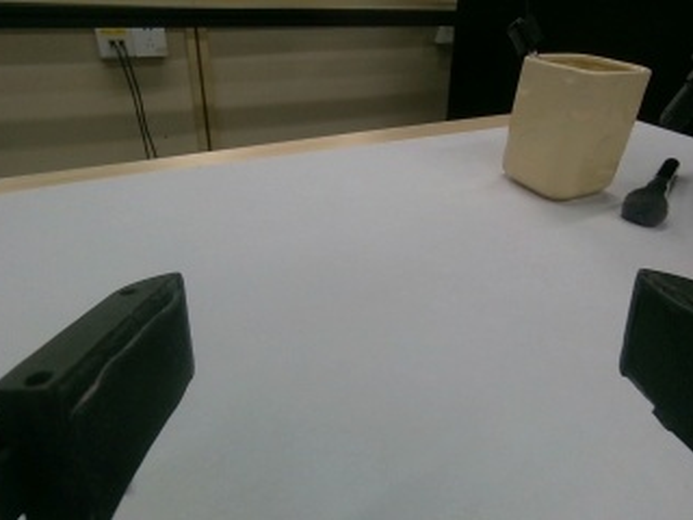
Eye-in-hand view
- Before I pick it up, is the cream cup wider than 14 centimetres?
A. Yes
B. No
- B
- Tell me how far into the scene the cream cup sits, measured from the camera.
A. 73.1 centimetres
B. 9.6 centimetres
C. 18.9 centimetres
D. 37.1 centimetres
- D
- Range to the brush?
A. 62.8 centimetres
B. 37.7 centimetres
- B
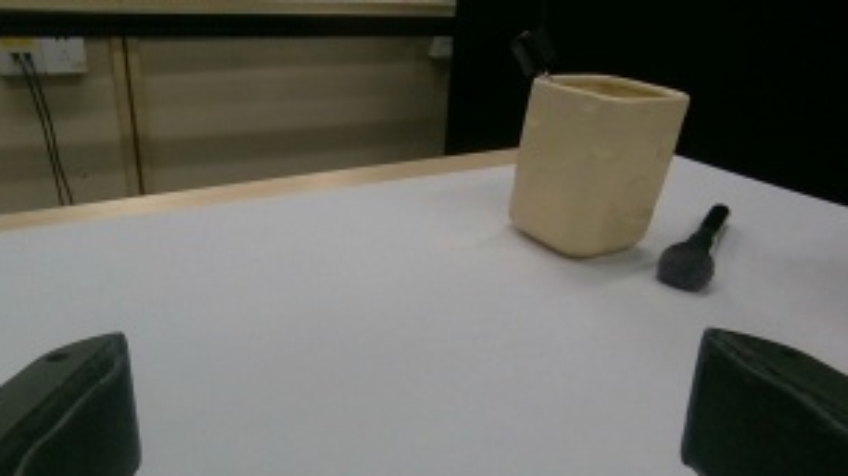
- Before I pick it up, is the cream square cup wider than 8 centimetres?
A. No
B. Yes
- B
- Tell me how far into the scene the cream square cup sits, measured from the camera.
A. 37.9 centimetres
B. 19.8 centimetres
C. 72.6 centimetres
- A
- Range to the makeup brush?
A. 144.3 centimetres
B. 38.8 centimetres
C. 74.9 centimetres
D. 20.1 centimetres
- B
